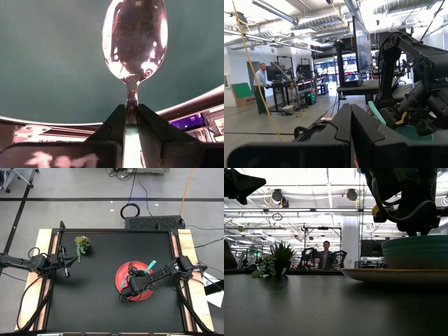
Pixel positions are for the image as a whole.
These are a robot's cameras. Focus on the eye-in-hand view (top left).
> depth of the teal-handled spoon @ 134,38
0.096 metres
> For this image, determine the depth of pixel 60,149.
0.035 metres
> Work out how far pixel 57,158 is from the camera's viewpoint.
0.036 metres
